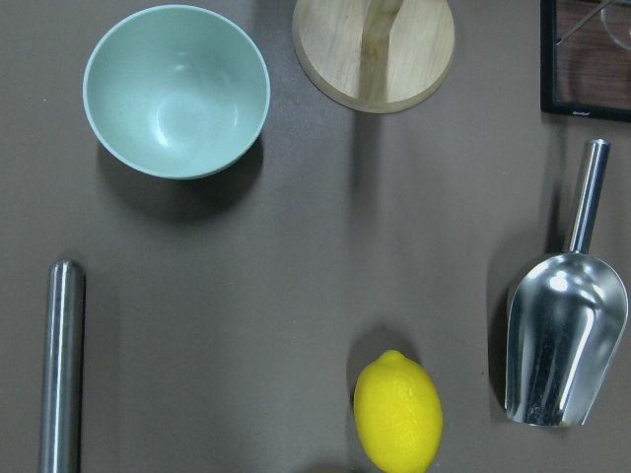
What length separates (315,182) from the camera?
1.293ft

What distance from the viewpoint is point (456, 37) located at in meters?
0.427

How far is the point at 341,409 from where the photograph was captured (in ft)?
1.217

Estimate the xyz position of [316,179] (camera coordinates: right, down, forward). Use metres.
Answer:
(0.000, -0.048, 0.394)

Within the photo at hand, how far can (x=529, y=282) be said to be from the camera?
367 mm

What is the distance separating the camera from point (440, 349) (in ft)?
1.269

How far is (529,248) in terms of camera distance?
40.8 cm

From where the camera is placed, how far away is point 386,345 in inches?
15.04

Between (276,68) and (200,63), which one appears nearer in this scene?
(200,63)

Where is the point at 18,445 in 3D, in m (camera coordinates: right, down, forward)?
(-0.224, 0.159, 0.341)

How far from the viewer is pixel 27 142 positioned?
0.373 m

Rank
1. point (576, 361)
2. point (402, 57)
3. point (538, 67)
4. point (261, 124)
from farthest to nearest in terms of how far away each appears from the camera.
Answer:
point (538, 67) > point (402, 57) > point (576, 361) > point (261, 124)

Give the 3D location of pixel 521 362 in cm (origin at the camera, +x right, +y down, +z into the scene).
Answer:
(16.8, 10.4, 37.4)

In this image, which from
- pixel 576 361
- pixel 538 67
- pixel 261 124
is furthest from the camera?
pixel 538 67

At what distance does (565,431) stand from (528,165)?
0.770 feet

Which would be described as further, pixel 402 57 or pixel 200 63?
pixel 402 57

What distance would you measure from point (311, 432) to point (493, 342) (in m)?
0.172

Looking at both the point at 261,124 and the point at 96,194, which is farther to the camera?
the point at 96,194

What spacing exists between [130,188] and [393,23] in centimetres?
27.2

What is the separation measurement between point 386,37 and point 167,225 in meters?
0.251

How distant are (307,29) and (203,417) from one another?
33.7cm

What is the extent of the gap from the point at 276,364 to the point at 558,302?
0.233m

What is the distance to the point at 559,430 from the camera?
0.388 m
